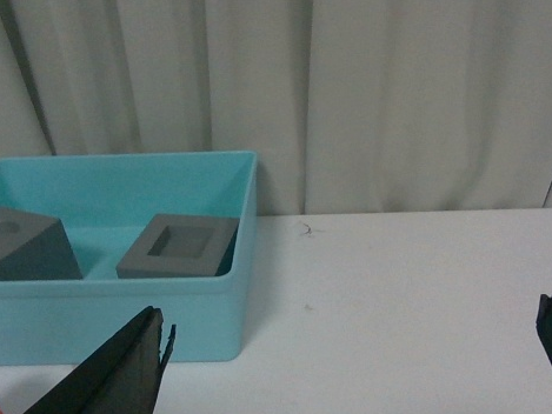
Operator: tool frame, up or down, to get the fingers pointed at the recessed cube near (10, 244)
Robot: Down.
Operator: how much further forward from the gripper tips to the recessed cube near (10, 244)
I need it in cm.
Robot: 28.4 centimetres.
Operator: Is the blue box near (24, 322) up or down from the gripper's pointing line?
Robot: Down.
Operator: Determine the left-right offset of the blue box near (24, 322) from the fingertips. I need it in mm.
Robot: Left by 233 millimetres.
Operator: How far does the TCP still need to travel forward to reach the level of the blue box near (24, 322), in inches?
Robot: 8.2 inches.
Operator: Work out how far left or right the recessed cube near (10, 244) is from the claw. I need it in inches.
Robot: Left by 10.9 inches.
